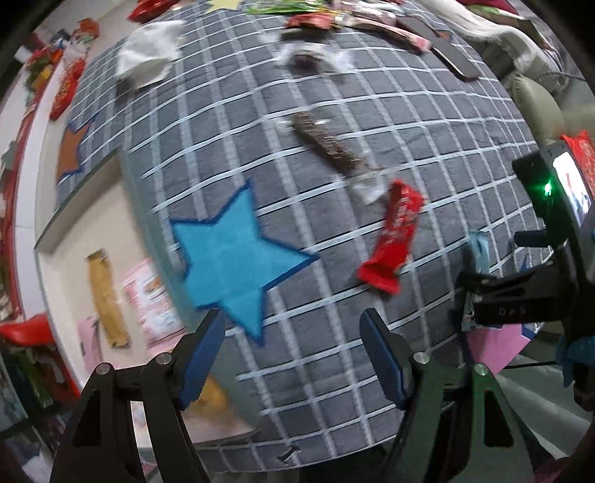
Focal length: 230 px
What distance is the spot at pixel (357,379) from the camera at? Tell me briefly. That's 17.8cm.
Let me check the distance from the spot at pixel (270,391) to the spot at pixel (298,423). Tell me briefly. About 4.8cm, straight-line.
What's the camera depth reading for the spot at pixel (106,256)? Tell me briefly. Looks like 18.5cm.
What's the camera's distance to the spot at pixel (330,178)? Tell me briefly. I'd say 18.6cm.
In this picture, how far from the camera is the spot at pixel (373,101)? Tell me briefly. The spot at pixel (373,101) sits about 19.1cm away.
The spot at pixel (369,81) to the spot at pixel (373,101), how far? Tell me briefly. Best guess: 3.2cm.
